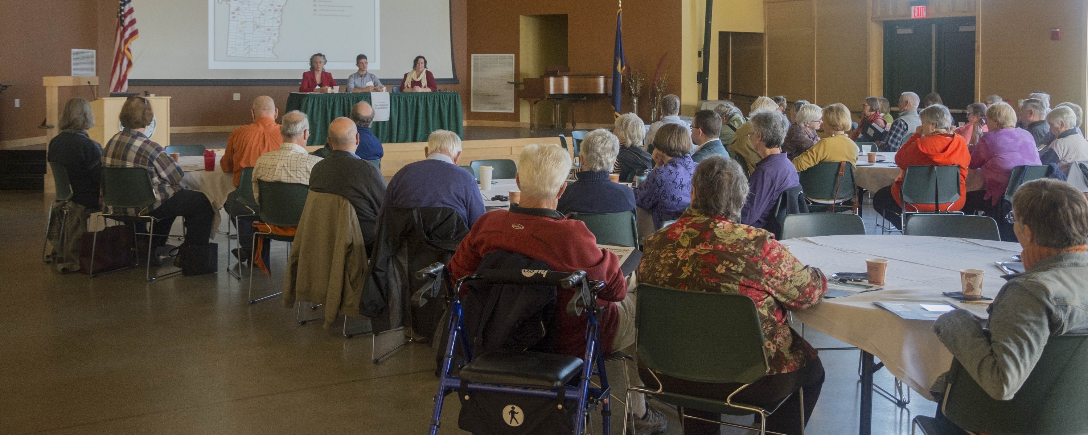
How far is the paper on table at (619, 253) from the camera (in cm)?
332.8
